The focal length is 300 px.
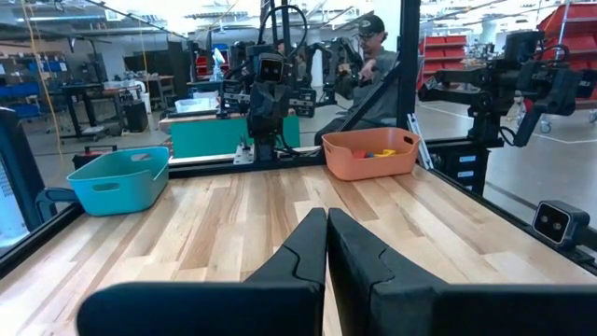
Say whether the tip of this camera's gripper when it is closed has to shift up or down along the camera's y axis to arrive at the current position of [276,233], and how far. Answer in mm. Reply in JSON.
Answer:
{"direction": "down", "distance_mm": 79}

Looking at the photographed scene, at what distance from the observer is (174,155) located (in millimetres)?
1725

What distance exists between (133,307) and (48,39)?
18.328ft

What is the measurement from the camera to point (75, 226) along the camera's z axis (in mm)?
533

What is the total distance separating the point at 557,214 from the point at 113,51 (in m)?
5.142

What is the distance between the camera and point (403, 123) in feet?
2.513

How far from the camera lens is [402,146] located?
2.388 feet

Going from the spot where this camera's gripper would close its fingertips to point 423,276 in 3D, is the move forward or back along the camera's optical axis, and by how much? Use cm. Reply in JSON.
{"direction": "back", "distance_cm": 4.9}

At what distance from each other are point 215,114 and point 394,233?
156.3 cm

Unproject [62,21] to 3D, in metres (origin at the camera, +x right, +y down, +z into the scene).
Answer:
(-3.209, -2.023, 4.043)

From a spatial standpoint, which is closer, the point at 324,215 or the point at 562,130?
the point at 324,215

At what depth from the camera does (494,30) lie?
3.911m

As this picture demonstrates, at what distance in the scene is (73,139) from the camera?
4287 millimetres

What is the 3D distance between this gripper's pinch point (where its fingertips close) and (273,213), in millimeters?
434

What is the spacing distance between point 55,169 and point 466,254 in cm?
414.5

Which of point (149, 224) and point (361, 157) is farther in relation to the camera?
point (361, 157)

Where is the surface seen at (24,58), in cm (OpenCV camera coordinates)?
(-373.0, -152.1, 405.3)

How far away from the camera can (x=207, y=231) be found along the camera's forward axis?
0.492 m

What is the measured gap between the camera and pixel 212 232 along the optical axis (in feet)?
1.591

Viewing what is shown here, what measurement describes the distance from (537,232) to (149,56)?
4.868 m

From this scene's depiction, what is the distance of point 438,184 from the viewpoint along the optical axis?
1.992ft

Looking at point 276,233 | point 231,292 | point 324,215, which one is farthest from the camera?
point 276,233

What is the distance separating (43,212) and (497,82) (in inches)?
41.60

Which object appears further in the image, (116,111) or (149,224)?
(116,111)

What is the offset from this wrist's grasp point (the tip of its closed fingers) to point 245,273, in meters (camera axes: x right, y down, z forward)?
(-0.080, 0.111, 0.275)

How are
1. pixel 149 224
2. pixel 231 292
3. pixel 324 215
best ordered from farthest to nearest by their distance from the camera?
pixel 149 224 > pixel 324 215 > pixel 231 292

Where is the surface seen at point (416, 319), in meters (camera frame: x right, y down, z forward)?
(0.017, 0.022, 0.044)
